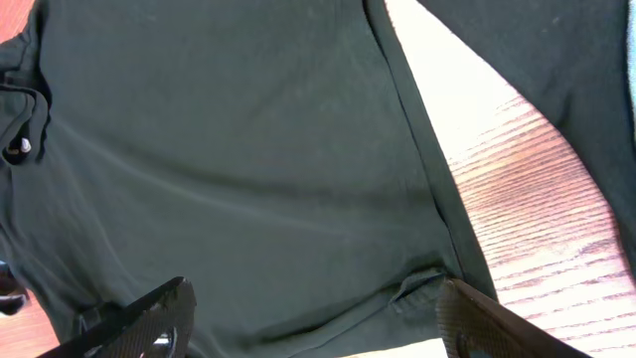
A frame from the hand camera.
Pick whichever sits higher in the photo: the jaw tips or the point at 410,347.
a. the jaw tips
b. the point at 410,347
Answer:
a
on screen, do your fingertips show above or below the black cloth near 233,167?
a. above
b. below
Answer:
b
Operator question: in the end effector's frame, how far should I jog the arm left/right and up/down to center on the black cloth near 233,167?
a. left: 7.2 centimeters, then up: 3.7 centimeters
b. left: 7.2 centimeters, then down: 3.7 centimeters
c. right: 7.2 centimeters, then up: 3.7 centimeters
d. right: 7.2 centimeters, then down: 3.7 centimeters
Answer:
b
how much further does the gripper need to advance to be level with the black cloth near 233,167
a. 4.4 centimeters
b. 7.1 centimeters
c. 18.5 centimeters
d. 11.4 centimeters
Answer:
c
